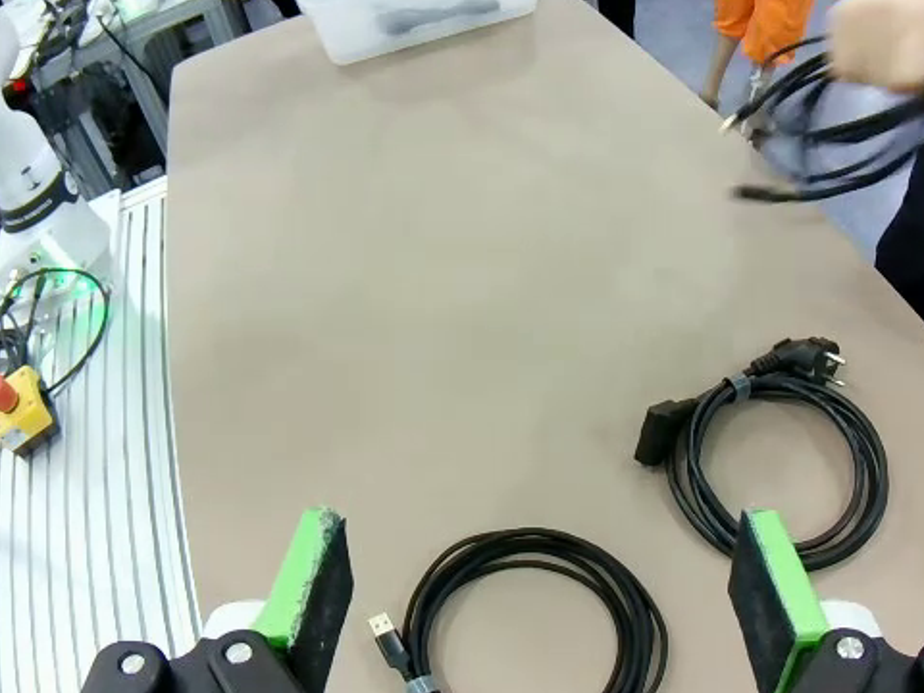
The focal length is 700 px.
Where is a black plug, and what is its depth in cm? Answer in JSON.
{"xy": [665, 420], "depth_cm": 44.4}
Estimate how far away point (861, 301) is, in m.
0.535
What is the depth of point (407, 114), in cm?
76.1
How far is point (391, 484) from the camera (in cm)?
47.8
